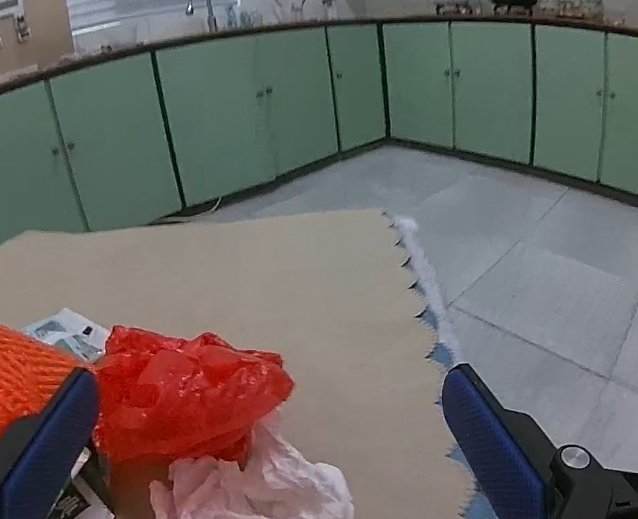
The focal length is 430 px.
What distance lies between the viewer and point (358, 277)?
350 mm

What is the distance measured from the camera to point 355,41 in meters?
2.12

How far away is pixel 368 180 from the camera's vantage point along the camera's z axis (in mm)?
2051

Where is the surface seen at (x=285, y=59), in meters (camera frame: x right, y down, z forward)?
(-0.140, -0.938, 1.850)

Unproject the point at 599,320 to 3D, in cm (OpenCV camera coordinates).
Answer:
(78.4, 17.2, 99.2)

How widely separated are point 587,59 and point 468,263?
112.7 centimetres

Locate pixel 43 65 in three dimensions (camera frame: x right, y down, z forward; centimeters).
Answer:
(-108.8, -78.3, 132.2)

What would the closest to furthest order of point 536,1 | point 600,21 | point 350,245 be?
point 350,245 < point 600,21 < point 536,1

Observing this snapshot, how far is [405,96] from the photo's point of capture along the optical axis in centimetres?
229.6

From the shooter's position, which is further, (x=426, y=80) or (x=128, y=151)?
(x=426, y=80)

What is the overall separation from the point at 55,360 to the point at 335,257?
250 mm

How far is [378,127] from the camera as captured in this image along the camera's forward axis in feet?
8.01

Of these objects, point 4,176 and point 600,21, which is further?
point 600,21

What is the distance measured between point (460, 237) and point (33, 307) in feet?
4.50

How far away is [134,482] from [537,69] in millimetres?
2090

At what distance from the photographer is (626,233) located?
4.475 ft

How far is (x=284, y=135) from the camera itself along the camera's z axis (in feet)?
6.55

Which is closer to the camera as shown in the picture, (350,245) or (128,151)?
(350,245)

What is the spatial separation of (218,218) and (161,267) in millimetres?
1467

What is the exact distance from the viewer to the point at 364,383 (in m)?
0.25

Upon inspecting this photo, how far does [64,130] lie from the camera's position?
1315mm

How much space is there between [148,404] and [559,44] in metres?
2.05

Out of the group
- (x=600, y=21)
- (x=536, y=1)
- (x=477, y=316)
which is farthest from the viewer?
(x=536, y=1)
